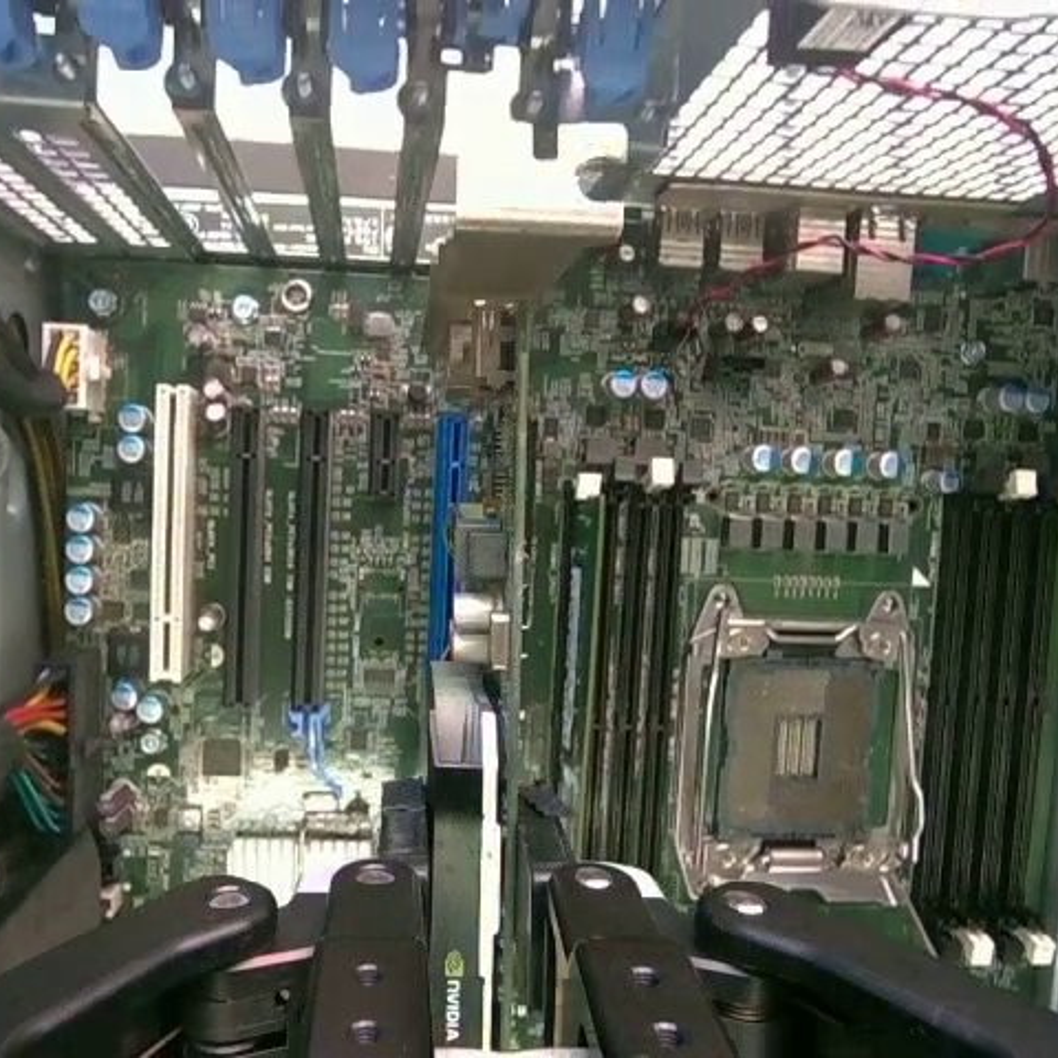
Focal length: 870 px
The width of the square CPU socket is 5.1 cm.
